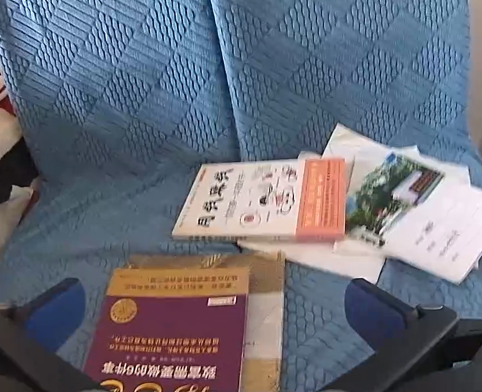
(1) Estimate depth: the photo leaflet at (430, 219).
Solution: The photo leaflet at (430, 219) sits about 43.2cm away.
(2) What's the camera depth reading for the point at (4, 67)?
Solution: 52.2cm, roughly.
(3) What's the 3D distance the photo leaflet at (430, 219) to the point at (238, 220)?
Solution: About 22.4cm, straight-line.
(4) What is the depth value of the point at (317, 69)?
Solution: Depth: 51.9cm.
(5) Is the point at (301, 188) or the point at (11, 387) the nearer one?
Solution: The point at (11, 387) is nearer the lens.
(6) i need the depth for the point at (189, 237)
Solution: About 48.0cm.
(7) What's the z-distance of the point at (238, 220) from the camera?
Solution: I'd estimate 48.2cm.
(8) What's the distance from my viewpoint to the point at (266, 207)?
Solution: It's about 48.8cm away.
